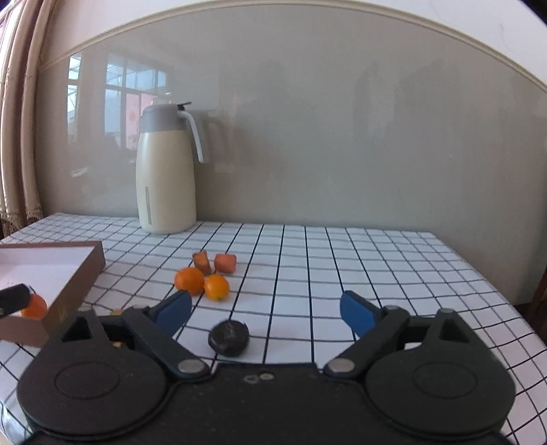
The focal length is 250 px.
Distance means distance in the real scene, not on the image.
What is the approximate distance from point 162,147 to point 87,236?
0.928 ft

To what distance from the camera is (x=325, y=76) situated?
0.48 m

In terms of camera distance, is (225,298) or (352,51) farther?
(352,51)

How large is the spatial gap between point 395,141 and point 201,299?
52.3 cm

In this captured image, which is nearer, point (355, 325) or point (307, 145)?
point (355, 325)

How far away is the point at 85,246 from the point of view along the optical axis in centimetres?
35.8

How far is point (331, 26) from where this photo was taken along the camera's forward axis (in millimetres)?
433

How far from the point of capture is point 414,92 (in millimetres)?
463

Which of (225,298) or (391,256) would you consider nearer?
(225,298)

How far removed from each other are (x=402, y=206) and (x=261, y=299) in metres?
0.44

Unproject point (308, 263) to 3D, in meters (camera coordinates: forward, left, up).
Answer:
(0.422, -0.068, -0.050)

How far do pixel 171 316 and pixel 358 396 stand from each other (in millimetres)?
88

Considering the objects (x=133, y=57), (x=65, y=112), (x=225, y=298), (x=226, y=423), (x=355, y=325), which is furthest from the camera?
(x=65, y=112)

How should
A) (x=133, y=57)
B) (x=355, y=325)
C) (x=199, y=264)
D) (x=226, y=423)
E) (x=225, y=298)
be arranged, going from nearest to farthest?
(x=226, y=423) → (x=355, y=325) → (x=225, y=298) → (x=199, y=264) → (x=133, y=57)

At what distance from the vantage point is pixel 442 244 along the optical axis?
49.2cm

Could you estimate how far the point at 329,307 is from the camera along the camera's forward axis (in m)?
0.31

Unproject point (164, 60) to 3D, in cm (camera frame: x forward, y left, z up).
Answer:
(49.4, 26.0, 43.4)

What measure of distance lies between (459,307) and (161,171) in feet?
1.90

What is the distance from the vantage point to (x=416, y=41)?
0.41 metres

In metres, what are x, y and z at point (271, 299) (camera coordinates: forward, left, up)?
(0.327, -0.004, -0.086)

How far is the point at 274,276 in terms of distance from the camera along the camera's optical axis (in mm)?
382

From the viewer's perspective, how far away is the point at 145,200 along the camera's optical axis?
19.21 inches

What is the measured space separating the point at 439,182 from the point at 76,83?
1.09m
